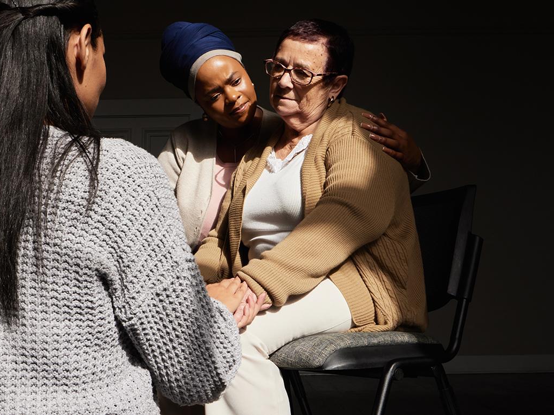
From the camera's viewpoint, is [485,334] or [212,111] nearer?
[212,111]

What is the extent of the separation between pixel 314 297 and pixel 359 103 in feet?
11.6

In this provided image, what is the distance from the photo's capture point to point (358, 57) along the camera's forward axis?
15.8 ft

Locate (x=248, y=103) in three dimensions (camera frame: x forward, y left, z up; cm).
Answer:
(192, 9, 31)

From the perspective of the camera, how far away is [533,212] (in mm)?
4768

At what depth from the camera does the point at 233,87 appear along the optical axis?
1.91 meters

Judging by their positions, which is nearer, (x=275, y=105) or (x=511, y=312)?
(x=275, y=105)

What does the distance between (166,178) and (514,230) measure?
13.9 feet

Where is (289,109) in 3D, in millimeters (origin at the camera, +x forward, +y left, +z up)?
(1778, -36, 269)

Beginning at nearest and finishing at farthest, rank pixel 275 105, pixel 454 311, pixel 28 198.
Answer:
pixel 28 198
pixel 275 105
pixel 454 311

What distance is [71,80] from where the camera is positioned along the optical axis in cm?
92

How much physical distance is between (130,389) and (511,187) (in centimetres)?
437

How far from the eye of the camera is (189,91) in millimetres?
1990

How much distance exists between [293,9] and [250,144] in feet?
9.90

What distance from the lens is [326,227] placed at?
56.6 inches

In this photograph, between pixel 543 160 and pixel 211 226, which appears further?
pixel 543 160

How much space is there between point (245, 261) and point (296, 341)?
0.42m

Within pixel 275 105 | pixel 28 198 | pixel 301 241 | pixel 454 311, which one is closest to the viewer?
pixel 28 198

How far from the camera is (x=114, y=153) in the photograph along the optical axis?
0.88 m

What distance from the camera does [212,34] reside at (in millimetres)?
1981

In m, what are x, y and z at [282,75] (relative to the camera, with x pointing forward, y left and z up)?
(1.79, -0.02, 0.37)

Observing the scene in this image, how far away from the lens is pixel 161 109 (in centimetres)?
471

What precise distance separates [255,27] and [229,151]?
2.90 meters
